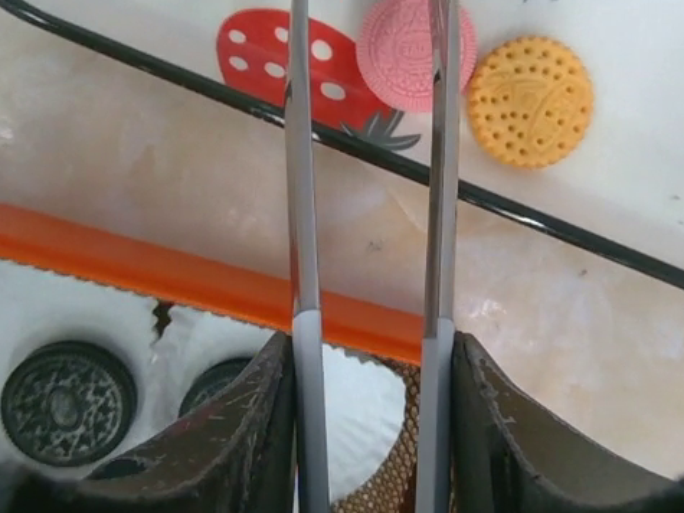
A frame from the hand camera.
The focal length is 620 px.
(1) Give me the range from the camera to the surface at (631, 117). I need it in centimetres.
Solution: 23.8 cm
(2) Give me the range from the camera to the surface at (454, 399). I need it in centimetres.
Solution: 12.5 cm
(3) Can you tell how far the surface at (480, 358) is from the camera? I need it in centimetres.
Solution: 12.1 cm
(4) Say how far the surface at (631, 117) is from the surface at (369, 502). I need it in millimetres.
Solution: 186 mm
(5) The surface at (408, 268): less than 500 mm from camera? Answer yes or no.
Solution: yes
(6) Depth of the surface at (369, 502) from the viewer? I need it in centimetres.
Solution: 25.0 cm
